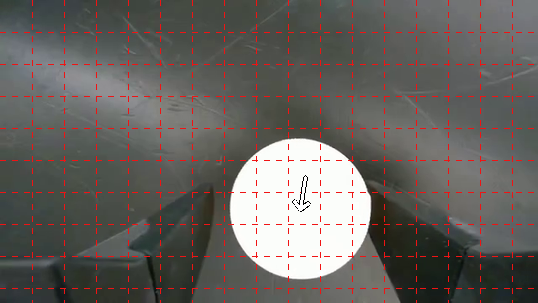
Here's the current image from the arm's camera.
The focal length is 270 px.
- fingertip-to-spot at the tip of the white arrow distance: 0.02 metres
